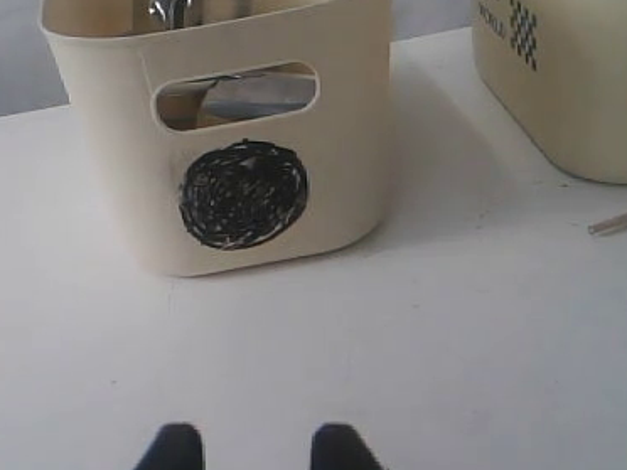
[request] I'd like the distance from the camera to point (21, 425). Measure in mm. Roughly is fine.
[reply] 381mm
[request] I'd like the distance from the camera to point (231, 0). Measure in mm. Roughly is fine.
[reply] 527mm
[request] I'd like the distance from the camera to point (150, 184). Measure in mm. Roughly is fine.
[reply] 420mm
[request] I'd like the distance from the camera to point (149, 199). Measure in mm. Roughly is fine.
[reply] 426mm
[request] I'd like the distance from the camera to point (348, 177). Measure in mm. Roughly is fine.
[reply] 445mm
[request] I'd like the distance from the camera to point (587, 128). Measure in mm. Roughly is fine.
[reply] 487mm
